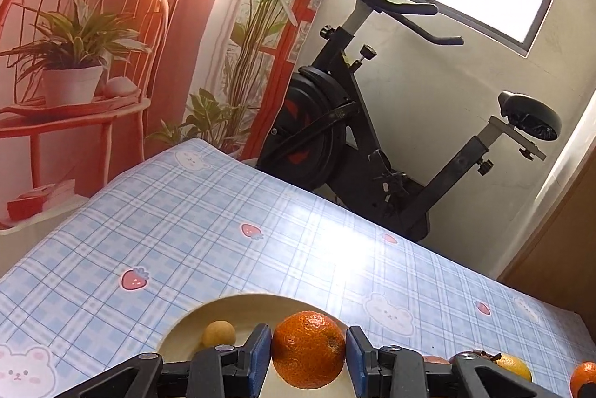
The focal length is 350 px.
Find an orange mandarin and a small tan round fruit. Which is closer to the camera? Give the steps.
Orange mandarin: at (309, 349), depth: about 13.6 cm
Small tan round fruit: at (218, 333), depth: about 25.6 cm
Depths: 13.6 < 25.6
Closer: orange mandarin
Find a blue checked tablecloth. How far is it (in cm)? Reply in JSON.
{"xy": [174, 237], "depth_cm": 35.6}
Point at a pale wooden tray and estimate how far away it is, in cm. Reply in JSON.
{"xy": [239, 306], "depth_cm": 29.0}
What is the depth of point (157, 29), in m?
0.61
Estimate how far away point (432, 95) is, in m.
1.19
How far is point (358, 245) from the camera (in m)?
0.47
